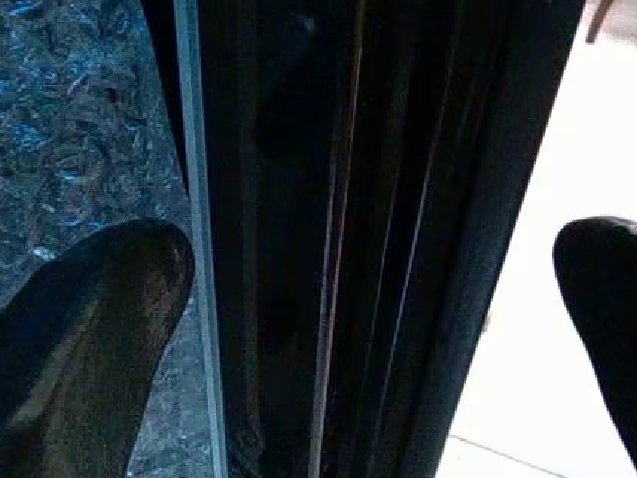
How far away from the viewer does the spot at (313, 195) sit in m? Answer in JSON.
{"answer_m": 0.115}
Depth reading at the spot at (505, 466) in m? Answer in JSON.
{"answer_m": 0.928}
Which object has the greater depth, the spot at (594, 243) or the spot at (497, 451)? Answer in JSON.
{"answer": "spot at (497, 451)"}
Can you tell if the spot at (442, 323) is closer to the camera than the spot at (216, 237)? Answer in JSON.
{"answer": false}
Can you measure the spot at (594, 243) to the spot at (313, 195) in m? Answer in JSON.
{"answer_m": 0.050}
